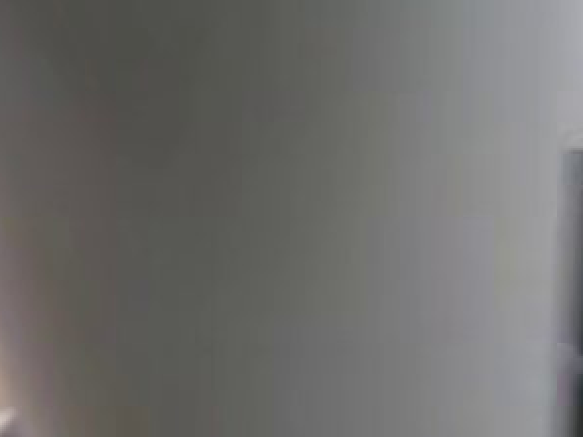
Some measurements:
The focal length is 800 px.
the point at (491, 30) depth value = 5.4cm
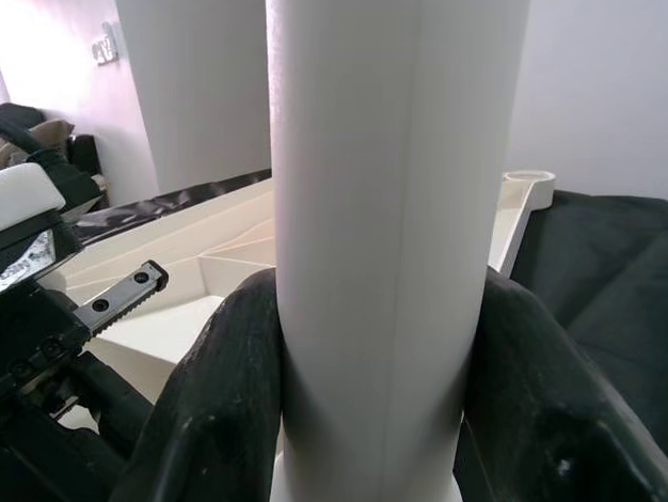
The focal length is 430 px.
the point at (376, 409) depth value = 6.7cm
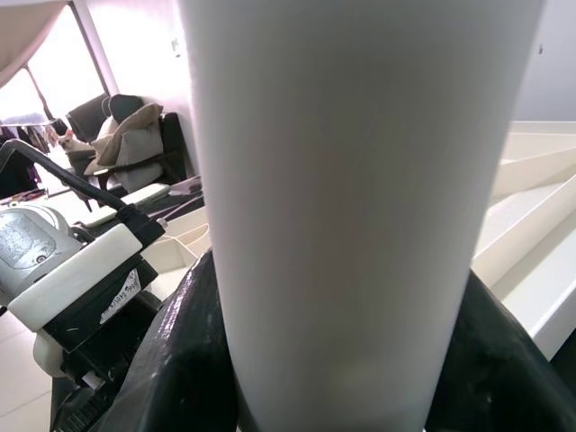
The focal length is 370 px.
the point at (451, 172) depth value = 5.1cm
